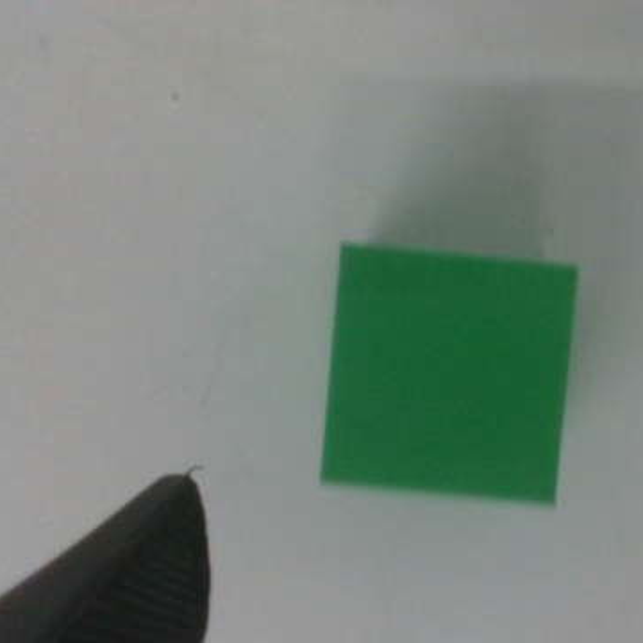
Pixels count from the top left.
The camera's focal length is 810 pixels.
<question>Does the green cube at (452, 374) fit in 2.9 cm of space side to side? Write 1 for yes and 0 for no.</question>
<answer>0</answer>
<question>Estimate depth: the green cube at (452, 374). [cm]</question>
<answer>17.1 cm</answer>
